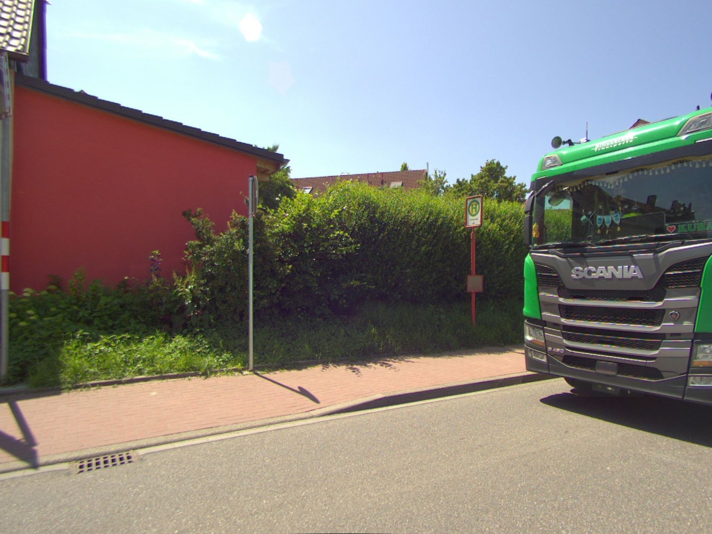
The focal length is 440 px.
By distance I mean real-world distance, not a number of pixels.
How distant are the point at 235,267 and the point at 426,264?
4.13 metres

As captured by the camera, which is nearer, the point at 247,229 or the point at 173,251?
the point at 247,229

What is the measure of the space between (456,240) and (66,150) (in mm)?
7925

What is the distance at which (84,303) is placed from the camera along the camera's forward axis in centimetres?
672

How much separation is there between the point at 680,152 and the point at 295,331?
5.83m

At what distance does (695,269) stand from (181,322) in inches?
278

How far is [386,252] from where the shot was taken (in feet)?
29.4

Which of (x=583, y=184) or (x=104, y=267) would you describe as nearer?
(x=583, y=184)

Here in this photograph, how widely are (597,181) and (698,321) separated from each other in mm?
1918

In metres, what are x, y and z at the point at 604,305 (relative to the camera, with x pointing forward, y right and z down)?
(5.38, 3.01, 0.44)

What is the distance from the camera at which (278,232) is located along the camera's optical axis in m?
8.26

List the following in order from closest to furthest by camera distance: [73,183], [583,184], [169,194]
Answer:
[583,184] < [73,183] < [169,194]

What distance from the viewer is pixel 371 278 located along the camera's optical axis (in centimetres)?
890

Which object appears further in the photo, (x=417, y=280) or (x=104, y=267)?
(x=417, y=280)

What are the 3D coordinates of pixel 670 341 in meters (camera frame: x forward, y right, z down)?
(4.64, 3.28, 0.75)

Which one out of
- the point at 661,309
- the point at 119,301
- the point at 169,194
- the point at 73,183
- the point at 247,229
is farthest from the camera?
the point at 169,194

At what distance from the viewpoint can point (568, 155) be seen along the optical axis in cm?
587

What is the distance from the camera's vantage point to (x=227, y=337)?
7.07 meters

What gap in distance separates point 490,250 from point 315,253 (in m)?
4.52

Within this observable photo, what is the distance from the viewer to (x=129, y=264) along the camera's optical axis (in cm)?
829

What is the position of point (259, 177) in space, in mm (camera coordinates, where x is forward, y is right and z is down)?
(10244, -2263, -2016)

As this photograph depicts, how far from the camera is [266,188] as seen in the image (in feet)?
127

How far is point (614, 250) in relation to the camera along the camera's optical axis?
17.1 ft
